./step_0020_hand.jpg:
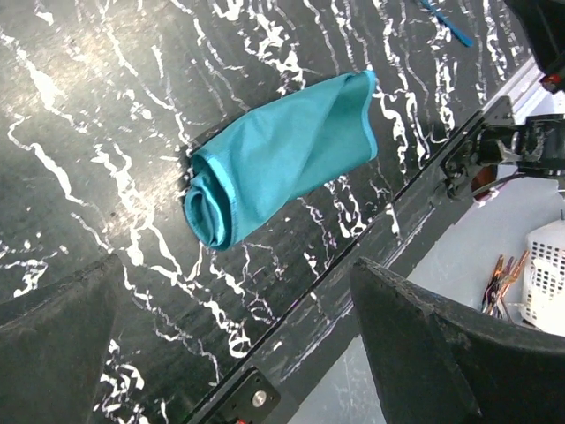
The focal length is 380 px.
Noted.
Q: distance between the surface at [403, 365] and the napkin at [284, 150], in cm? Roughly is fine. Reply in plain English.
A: Just about 32 centimetres.
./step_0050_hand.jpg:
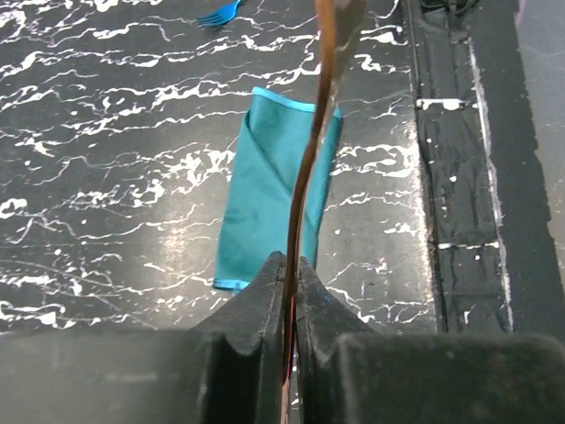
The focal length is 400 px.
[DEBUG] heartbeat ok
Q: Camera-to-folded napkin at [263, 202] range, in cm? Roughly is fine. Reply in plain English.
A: The camera is 44 centimetres from the folded napkin at [263, 202].
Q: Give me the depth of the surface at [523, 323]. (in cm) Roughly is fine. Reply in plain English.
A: The depth is 39 centimetres.
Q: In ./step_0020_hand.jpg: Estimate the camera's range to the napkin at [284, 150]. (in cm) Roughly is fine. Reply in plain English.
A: Looks like 41 centimetres.
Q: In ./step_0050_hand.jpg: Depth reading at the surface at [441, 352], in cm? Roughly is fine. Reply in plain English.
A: Estimated at 3 centimetres.
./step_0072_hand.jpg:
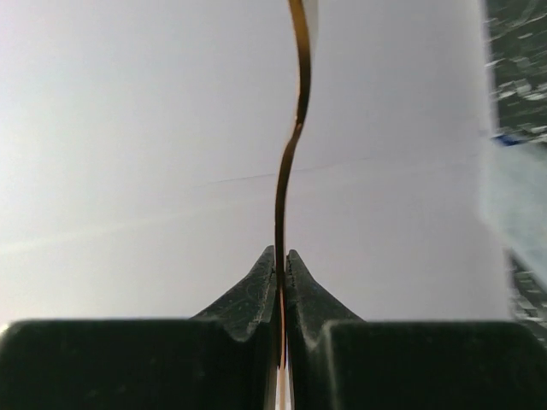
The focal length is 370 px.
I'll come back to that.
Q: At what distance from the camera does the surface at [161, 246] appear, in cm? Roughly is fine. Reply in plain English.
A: Roughly 60 centimetres.
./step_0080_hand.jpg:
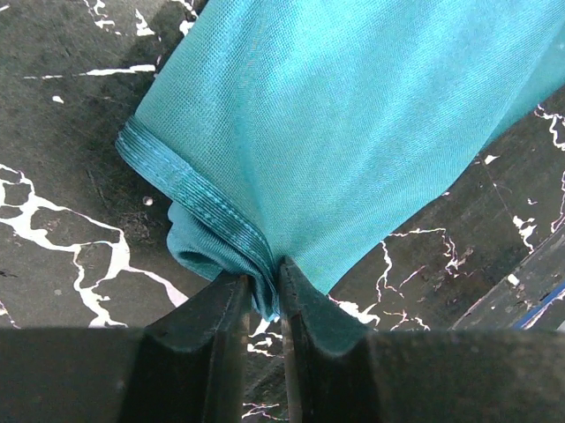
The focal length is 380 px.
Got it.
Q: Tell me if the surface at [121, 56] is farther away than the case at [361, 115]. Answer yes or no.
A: no
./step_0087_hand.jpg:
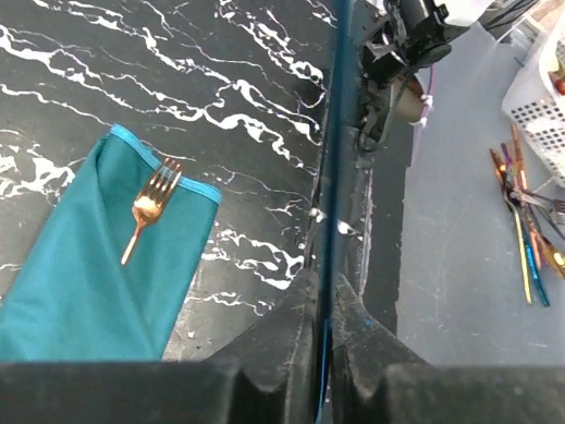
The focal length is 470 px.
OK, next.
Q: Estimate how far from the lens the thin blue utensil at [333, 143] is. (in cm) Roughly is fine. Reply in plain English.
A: Estimated at 55 centimetres.
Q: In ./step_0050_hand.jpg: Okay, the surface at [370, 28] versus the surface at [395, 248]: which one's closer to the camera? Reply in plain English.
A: The surface at [395, 248] sits closer.
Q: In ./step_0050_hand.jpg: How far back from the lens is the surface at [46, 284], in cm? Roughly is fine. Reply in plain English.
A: Close to 49 centimetres.
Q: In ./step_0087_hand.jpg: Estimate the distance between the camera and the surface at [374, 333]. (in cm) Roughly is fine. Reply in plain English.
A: The depth is 9 centimetres.
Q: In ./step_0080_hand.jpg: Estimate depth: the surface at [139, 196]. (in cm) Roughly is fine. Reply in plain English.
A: Its depth is about 12 centimetres.
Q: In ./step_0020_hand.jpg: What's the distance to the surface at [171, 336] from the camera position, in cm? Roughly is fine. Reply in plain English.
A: Looks like 38 centimetres.
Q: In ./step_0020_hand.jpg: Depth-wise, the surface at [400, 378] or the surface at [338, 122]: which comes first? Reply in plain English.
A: The surface at [400, 378] is nearer.
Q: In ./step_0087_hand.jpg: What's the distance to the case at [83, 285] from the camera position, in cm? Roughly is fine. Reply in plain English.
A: I'd estimate 36 centimetres.
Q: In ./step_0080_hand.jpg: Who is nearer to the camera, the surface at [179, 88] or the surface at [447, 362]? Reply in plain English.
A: The surface at [447, 362] is nearer.
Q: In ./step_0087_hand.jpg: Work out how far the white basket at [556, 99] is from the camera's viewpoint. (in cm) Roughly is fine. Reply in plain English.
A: Roughly 64 centimetres from the viewpoint.
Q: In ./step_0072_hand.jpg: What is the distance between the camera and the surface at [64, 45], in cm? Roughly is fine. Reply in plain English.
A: Its depth is about 55 centimetres.
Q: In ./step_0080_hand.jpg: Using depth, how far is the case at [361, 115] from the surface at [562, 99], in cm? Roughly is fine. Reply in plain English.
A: approx 12 centimetres
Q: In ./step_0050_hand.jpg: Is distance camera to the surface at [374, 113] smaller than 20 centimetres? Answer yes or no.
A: no
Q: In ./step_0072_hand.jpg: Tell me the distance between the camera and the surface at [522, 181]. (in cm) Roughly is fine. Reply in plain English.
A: Looks like 43 centimetres.
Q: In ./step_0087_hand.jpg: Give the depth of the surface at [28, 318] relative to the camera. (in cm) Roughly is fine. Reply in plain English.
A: 34 centimetres.
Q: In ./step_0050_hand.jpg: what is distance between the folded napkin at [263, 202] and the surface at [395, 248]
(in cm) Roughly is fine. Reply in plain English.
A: Looks like 15 centimetres.
